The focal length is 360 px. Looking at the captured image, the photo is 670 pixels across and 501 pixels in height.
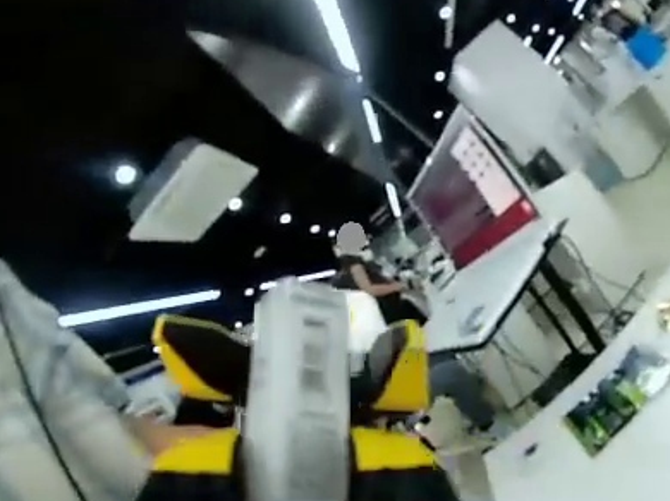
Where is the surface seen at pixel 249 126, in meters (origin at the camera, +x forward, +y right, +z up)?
(2.990, -0.729, 1.115)

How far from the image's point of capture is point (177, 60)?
6.382 feet

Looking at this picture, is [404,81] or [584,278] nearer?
[584,278]

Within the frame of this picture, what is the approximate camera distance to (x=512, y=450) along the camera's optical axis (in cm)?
39.5

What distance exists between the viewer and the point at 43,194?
1915 millimetres

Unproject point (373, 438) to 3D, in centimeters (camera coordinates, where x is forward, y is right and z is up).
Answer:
(10.0, 1.3, -5.8)

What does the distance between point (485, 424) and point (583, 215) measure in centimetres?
122.9

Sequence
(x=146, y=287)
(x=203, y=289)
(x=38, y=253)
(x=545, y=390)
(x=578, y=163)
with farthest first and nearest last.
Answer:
(x=203, y=289)
(x=146, y=287)
(x=578, y=163)
(x=38, y=253)
(x=545, y=390)

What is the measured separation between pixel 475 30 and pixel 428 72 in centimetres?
99.2

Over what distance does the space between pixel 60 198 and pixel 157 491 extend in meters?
2.840

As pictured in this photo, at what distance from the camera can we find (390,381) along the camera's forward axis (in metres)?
0.110

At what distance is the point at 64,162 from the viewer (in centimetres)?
187.7

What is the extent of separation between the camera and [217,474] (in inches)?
3.00

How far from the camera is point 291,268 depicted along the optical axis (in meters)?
6.202

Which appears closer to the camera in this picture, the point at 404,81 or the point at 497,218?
the point at 497,218

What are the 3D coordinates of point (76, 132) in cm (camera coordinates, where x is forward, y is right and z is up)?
(179.5, -163.8, 80.6)

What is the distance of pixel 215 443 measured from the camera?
0.091 metres

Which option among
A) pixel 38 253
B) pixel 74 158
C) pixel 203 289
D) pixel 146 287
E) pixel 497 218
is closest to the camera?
pixel 497 218

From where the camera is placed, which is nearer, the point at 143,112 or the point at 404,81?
the point at 143,112

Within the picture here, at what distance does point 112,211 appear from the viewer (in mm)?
2609

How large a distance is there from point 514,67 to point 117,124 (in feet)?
14.411

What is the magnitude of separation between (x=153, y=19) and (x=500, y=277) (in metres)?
2.159

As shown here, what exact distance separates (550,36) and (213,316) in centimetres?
744.5
